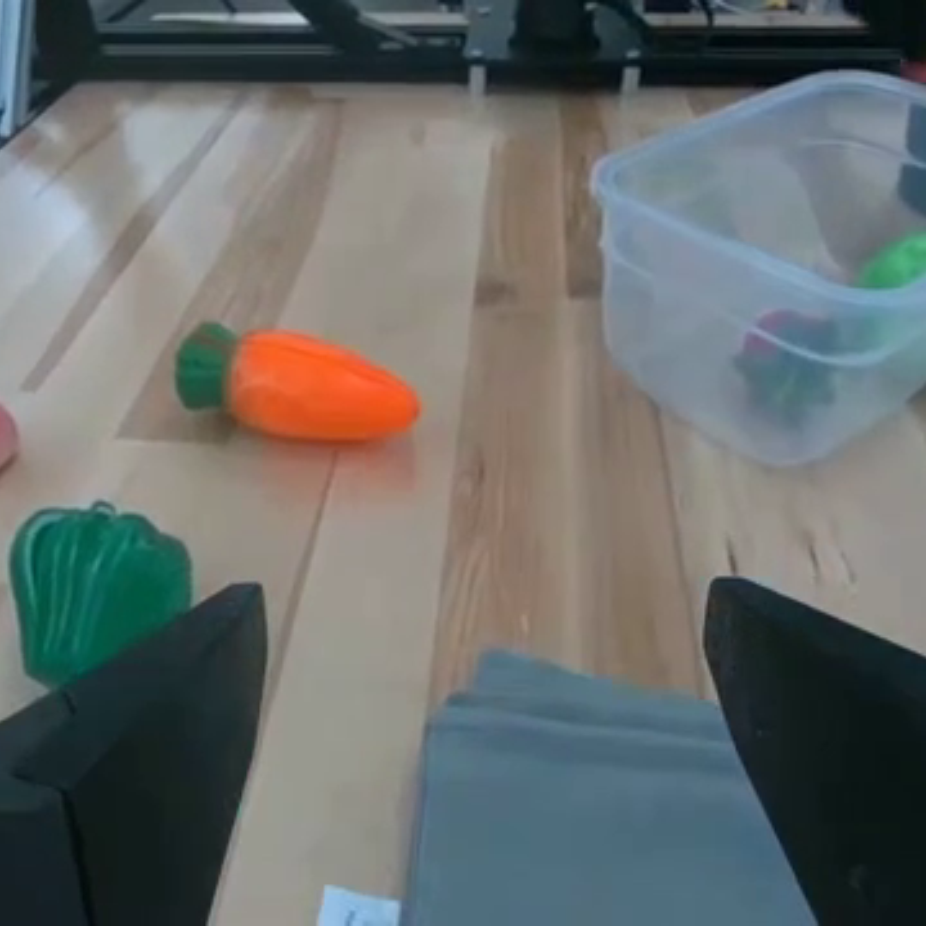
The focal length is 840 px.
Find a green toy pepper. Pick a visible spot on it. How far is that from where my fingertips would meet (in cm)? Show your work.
Where the fingertips would meet: pixel (489, 610), depth ≈ 10.9 cm
Green toy pepper: pixel (101, 569), depth ≈ 22.8 cm
Ahead = object depth - fingertip depth = 22.8 - 10.9 = 11.9 cm
Right of the fingertips ≈ -9.4 cm
Down from the fingertips ≈ 0.9 cm
Total distance = √(ahead² + right² + down²) = √(11.9² + (-9.4)² + 0.9²) = 15.2 cm
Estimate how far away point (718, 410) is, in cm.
30.2
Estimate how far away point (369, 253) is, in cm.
42.7
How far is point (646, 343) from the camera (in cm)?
31.4
